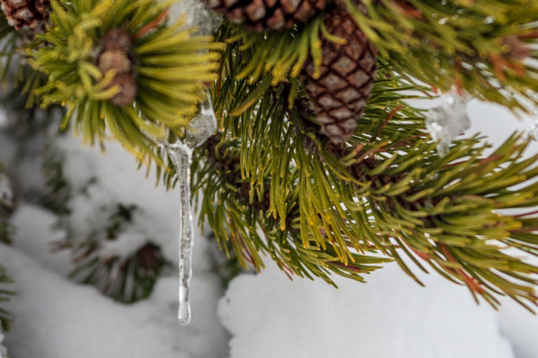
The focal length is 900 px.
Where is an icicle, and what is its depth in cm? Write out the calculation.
Position in the image: (183, 171)
Endpoints: (181, 322), (207, 92)
Size in pixels = √((207 - 181)² + (322 - 92)²) = 231 px
Real size ≈ 7.6 cm
Distance = focal length · real size / size in pixels = 900 · 7.6 / 231 = 29.6 cm
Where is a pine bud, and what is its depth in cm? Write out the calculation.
Position in the image: (118, 65)
Endpoints: (111, 28), (126, 105)
Size in pixels = √((126 - 111)² + (105 - 28)²) = 78 px
Real size ≈ 2.1 cm
Distance = focal length · real size / size in pixels = 900 · 2.1 / 78 = 24.2 cm
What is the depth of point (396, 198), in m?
0.28
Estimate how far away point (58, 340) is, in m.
0.41
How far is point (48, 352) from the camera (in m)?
0.40
